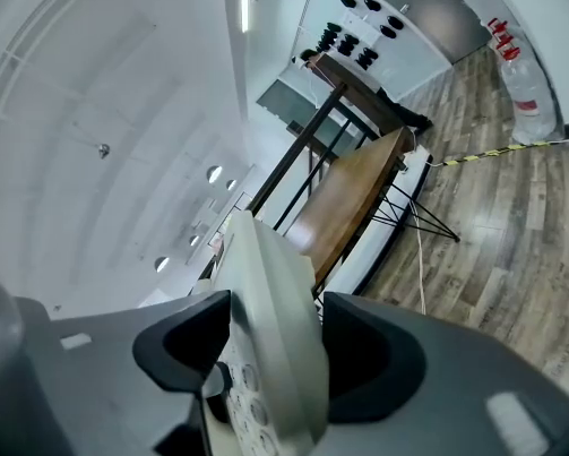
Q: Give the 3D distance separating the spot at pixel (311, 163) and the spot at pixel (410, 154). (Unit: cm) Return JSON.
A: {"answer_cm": 175.3}
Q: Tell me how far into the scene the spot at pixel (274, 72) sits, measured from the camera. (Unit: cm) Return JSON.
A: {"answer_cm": 383.4}
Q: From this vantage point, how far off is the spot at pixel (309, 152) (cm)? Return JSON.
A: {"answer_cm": 312.4}
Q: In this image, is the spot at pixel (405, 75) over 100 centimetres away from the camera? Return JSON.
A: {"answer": true}
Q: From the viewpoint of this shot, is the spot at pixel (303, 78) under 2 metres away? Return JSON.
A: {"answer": false}
